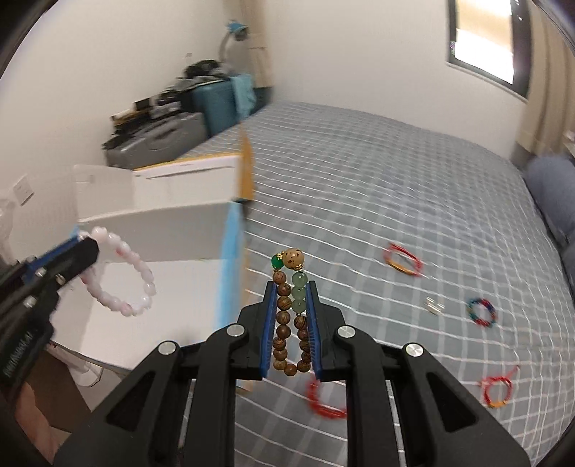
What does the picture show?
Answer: A black gripper reaches over a grey and white checked bed with colourful bracelets scattered on it, beside an open white box.
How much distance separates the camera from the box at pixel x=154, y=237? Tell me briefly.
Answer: The camera sees the box at pixel x=154, y=237 at a depth of 13.2 in.
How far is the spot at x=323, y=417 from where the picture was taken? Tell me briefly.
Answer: The spot at x=323, y=417 lies at roughly 7.7 in from the camera.
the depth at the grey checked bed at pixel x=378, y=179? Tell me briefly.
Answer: The range from the camera to the grey checked bed at pixel x=378, y=179 is 24.0 in.
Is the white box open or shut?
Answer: The white box is open.
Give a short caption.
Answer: Gripper over bracelets on a checked bed
